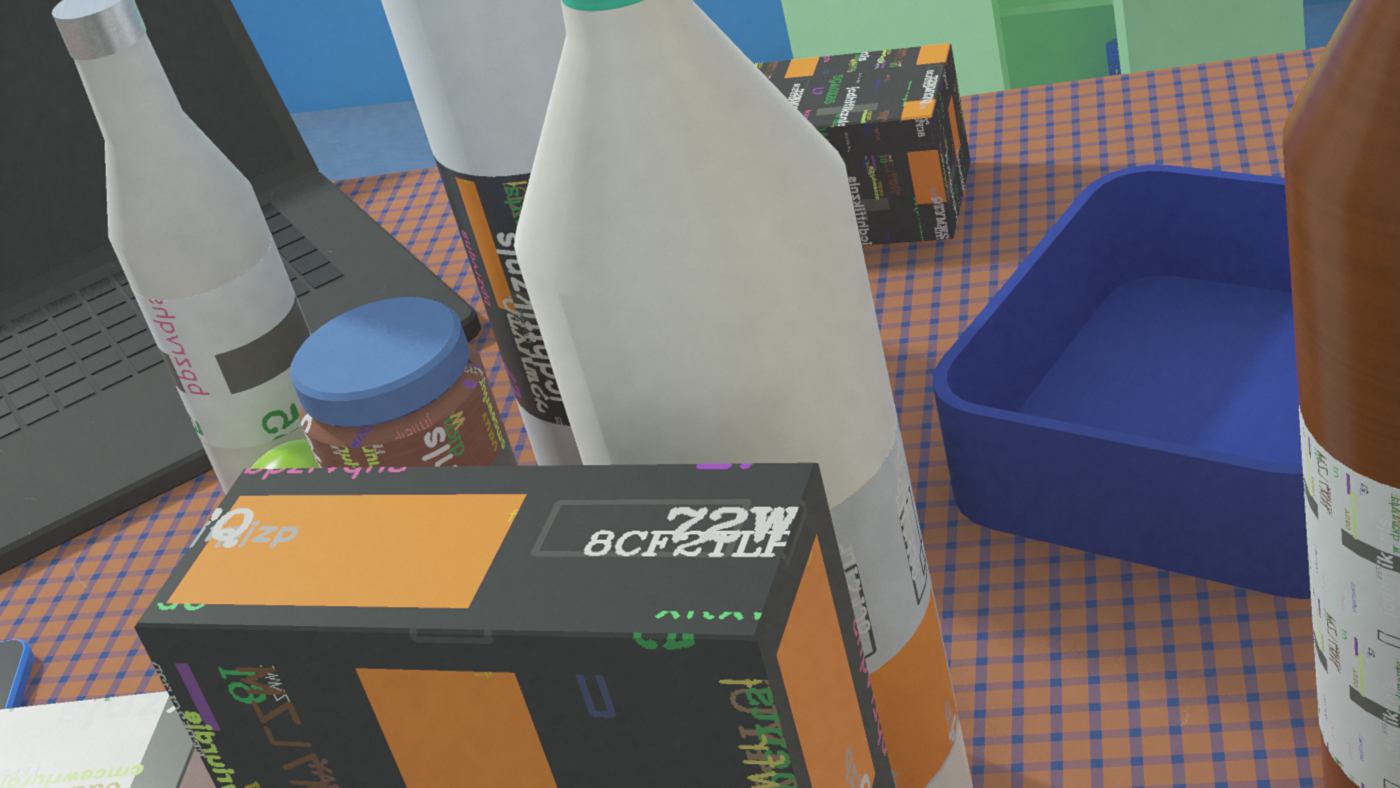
Of point [195, 785] and the bottle at pixel [190, 245], the more distant from the viewpoint is the bottle at pixel [190, 245].
Depth comparison of point [104, 245] and the bin at pixel [1147, 356]: the farther is point [104, 245].
From where the picture was taken, point [26, 767] is about 63.6 cm away.
Point [71, 248] appears at a camera distance of 105.9 cm.
Measured point to point, the bottle at pixel [190, 245] and the bin at pixel [1147, 356] are 38.4 cm apart.
Measured from the camera, point [496, 14] is 68.5 cm away.
Of point [32, 159] and point [418, 139], the lower depth value goes to point [32, 159].
As the crow flies, point [418, 139] to point [71, 248] is 233.6 cm.
